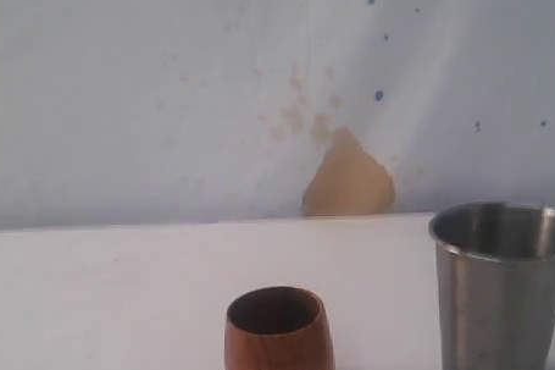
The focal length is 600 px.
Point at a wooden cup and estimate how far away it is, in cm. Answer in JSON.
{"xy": [281, 343], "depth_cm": 38.2}
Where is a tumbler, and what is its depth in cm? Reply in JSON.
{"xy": [500, 309], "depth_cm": 35.2}
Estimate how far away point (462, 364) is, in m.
0.39
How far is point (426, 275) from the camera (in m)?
0.59
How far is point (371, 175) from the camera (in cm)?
76.0
